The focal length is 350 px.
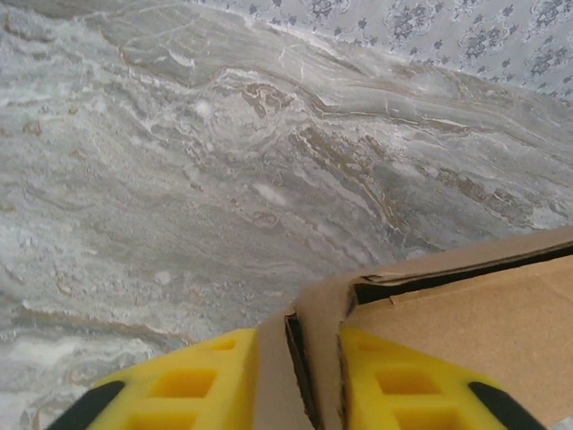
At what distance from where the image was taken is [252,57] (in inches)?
15.54

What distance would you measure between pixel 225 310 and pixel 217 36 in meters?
0.310

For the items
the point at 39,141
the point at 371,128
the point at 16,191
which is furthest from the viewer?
the point at 371,128

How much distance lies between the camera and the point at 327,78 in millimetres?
412

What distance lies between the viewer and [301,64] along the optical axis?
0.411 meters

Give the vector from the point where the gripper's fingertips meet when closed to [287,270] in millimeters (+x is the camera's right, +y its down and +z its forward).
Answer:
(-4, 9, 190)

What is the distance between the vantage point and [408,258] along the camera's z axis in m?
0.320

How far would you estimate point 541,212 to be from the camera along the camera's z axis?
1.304ft

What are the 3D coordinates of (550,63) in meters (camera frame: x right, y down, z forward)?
(0.385, -0.226, 0.516)

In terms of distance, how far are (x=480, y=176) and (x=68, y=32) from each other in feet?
1.510

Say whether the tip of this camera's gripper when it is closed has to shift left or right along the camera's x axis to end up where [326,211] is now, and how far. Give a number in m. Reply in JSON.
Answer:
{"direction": "right", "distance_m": 0.031}

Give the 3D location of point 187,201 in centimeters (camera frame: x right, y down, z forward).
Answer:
(-8.5, -1.2, 28.8)

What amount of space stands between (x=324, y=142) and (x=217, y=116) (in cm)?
11.0

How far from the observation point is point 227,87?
362mm

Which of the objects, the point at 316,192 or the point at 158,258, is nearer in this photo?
the point at 158,258

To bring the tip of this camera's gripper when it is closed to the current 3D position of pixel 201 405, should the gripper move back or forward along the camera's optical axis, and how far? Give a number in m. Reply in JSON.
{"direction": "back", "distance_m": 0.036}

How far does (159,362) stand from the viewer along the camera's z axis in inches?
2.78

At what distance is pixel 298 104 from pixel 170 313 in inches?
9.76

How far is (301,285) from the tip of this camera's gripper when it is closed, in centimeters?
18.7

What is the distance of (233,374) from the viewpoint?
0.066m

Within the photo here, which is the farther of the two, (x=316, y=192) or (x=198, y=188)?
(x=316, y=192)

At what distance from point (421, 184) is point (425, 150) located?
5.3cm

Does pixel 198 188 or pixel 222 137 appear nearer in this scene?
pixel 198 188

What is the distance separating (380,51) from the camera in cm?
46.9

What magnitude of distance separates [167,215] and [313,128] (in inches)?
6.89

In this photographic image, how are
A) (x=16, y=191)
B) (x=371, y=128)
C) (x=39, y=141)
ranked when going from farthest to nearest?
(x=371, y=128), (x=39, y=141), (x=16, y=191)

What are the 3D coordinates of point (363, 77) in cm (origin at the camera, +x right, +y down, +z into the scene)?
(9.0, -17.0, 43.1)
